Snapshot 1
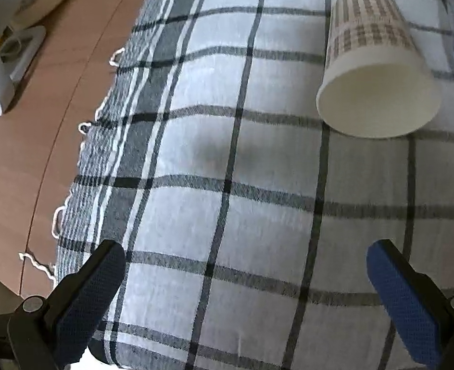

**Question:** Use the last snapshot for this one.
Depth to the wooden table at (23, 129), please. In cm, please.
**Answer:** The wooden table at (23, 129) sits about 27.3 centimetres away.

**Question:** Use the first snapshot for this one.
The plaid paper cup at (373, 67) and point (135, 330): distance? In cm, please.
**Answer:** It's about 21.6 centimetres.

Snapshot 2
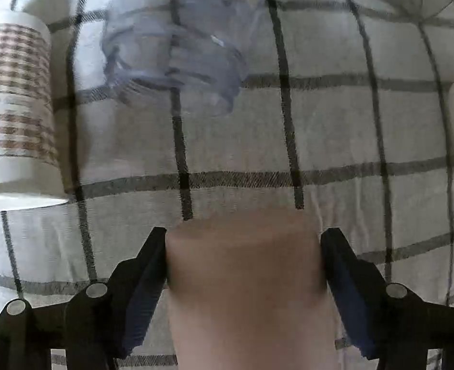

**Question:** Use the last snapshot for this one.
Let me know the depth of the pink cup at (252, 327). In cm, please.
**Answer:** The camera is 9.4 centimetres from the pink cup at (252, 327).

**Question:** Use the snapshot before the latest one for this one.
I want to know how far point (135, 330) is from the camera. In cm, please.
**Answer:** Approximately 18.2 centimetres.

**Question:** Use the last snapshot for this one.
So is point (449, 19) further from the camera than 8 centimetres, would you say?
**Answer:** yes

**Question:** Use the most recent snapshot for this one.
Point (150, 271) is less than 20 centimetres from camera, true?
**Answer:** yes

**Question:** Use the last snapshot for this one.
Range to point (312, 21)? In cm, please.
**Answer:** 15.3 centimetres.

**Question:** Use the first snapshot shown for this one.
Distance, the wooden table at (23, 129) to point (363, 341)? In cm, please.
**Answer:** 36.8 centimetres

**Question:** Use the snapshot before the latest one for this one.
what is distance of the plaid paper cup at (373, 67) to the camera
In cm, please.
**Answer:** Around 12.1 centimetres.

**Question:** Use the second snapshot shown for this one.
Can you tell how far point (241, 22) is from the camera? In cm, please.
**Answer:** 10.0 centimetres, roughly.

